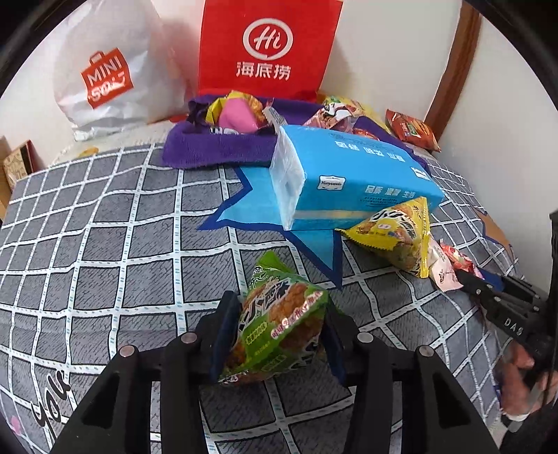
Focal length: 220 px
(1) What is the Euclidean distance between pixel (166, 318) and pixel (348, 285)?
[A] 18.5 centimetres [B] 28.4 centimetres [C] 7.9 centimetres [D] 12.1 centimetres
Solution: [D]
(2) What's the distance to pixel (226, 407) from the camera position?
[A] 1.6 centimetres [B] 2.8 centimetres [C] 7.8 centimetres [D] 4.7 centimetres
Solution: [C]
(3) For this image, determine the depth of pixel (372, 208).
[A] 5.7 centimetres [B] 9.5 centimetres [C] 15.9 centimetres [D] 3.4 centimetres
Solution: [C]
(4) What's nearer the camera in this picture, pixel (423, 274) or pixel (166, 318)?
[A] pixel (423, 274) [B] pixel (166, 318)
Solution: [B]
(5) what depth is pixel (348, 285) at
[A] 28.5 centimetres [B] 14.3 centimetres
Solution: [B]
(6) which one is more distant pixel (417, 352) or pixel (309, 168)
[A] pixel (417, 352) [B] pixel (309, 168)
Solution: [B]
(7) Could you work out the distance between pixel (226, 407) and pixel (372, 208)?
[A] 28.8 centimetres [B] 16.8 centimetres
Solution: [B]
